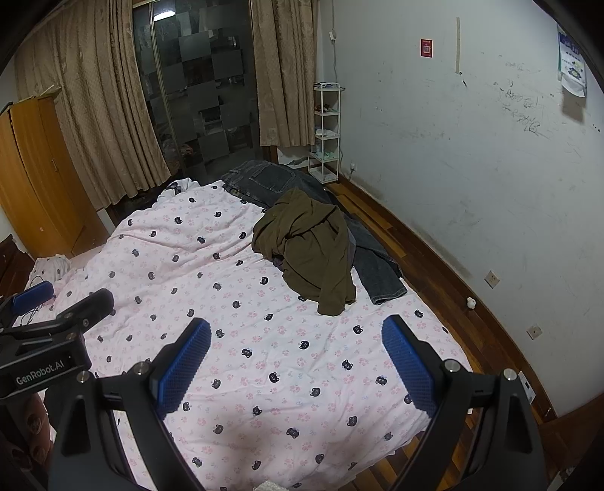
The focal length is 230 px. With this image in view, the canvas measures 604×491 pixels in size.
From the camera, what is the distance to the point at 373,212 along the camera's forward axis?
188.0 centimetres

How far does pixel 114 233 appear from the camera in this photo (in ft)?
2.557

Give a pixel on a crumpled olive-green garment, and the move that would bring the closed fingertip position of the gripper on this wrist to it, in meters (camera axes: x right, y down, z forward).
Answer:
[310, 249], offset (0.045, -0.047, 0.674)

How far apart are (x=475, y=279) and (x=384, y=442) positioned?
1.166m

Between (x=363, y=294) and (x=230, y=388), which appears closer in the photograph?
(x=230, y=388)

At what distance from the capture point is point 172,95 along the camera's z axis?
1.362m

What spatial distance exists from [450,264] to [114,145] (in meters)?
2.685

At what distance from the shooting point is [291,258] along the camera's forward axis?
0.800 metres

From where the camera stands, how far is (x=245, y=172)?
3.335 ft

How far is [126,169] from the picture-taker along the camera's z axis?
1496 millimetres

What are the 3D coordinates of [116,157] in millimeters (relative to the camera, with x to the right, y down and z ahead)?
(-1493, -785, 1363)

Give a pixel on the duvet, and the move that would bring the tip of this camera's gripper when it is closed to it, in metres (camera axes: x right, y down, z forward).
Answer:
(211,272), offset (-0.341, 0.043, 0.749)

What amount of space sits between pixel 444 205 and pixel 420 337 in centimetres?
96.1

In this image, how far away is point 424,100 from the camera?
3.269 ft

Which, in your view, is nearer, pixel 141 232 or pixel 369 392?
pixel 369 392

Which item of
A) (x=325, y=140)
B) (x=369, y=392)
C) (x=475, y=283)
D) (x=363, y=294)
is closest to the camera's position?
(x=369, y=392)

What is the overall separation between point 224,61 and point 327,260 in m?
1.823

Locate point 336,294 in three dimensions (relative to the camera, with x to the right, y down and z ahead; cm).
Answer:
(12.7, 13.5, 73.1)

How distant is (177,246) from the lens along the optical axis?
84.3cm
